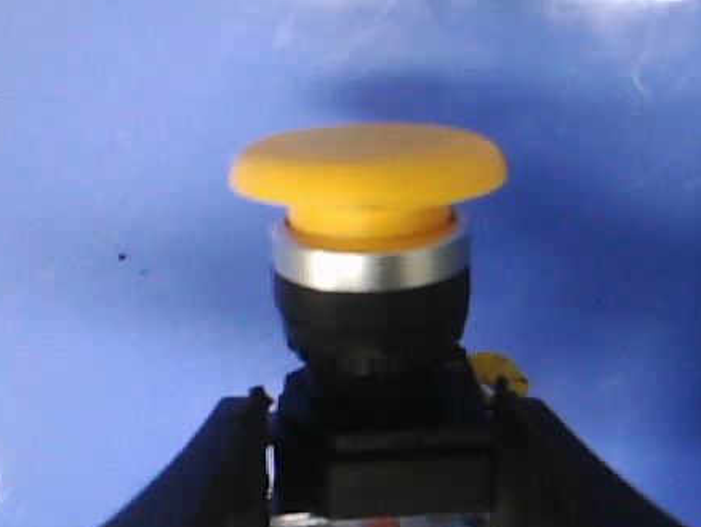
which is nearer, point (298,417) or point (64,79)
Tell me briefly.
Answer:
It looks like point (298,417) is nearer.
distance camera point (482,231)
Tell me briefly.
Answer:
I'd estimate 157 mm.
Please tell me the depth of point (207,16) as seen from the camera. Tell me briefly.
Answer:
Depth: 148 mm.
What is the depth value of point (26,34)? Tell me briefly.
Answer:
Depth: 153 mm.
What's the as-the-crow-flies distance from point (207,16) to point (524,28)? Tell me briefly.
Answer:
I'd say 58 mm.
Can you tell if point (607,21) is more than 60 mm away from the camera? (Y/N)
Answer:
Y.
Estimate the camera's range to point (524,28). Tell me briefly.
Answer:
Its depth is about 140 mm.
